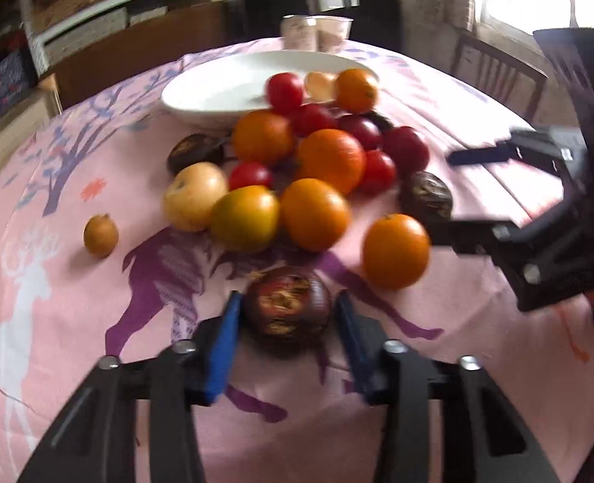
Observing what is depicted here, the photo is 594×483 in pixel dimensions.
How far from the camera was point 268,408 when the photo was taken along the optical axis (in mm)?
96

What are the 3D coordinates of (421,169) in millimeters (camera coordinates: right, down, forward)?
(97, -55, 179)

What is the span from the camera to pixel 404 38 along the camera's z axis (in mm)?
1131

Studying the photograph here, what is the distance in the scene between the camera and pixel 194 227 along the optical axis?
0.14 metres

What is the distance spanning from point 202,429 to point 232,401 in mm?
21

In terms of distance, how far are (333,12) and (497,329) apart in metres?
1.40

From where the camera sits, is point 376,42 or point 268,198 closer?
point 268,198

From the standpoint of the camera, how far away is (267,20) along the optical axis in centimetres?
81.0

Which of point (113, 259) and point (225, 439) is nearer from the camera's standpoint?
point (225, 439)

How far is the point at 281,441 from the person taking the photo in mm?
86

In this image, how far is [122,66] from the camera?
0.70 m

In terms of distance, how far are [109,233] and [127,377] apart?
112 millimetres

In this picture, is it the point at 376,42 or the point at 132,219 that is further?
the point at 376,42

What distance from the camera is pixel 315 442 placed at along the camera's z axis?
8.6 centimetres

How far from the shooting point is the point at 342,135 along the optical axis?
0.487ft

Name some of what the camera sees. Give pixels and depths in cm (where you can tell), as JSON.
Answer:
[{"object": "chair", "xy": [499, 74]}, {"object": "small brown fruit", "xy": [101, 235], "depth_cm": 13.2}, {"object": "dark purple fruit", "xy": [288, 315], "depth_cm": 10.3}]

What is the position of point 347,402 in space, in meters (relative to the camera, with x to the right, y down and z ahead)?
(0.023, 0.071, 0.097)

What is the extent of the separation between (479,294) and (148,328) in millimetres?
186
